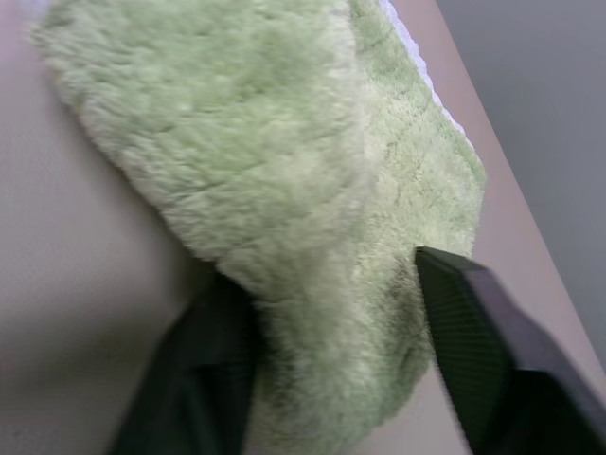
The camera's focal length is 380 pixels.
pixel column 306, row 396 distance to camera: 2.8 inches
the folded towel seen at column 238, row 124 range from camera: 2.5 inches
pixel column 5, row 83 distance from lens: 2.8 inches
